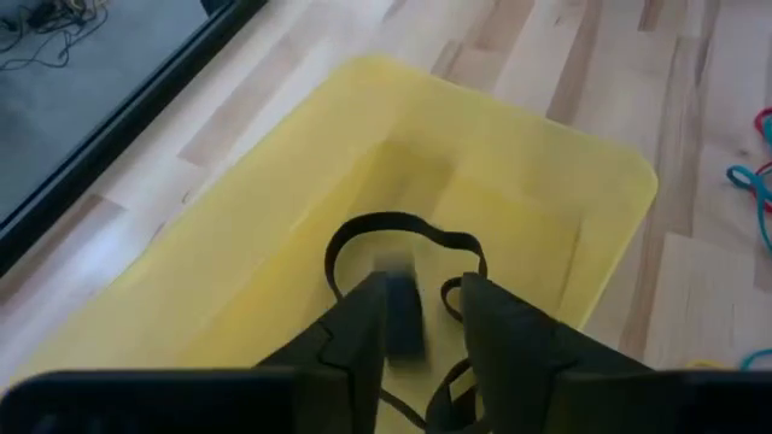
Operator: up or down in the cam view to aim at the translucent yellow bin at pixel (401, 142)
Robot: Up.
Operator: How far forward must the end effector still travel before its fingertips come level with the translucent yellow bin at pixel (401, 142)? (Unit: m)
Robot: 0.192 m.
